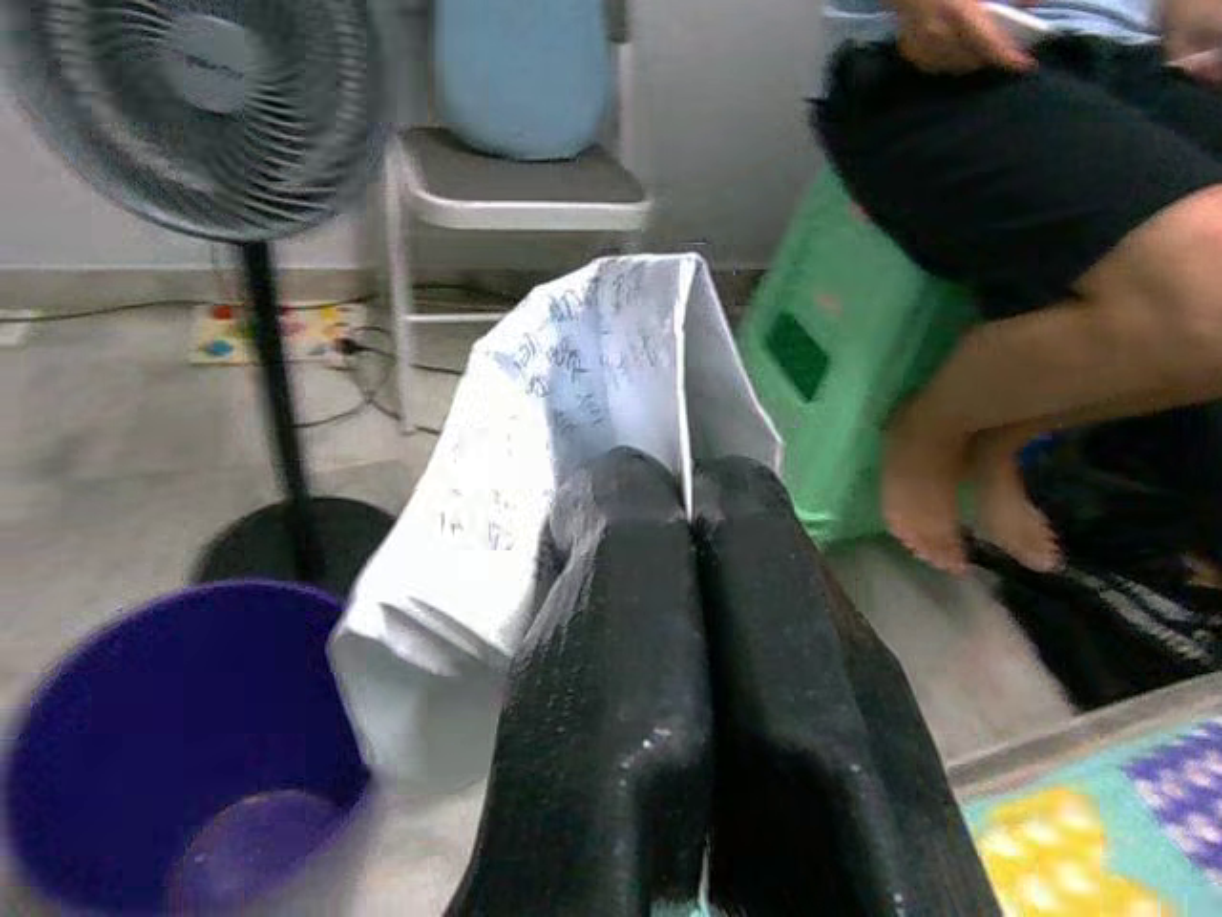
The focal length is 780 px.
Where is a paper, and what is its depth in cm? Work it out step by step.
Position in the image: (617, 354)
Endpoints: (342, 695), (721, 310)
Apparent size = √((721 - 342)² + (695 - 310)²) = 540 px
Physical size ≈ 7.2 cm
Distance = focal length × physical size / apparent size = 780 × 7.2 / 540 = 10.4 cm
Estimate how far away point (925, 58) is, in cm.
75.6
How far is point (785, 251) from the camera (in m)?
1.08
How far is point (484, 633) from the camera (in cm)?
9.4
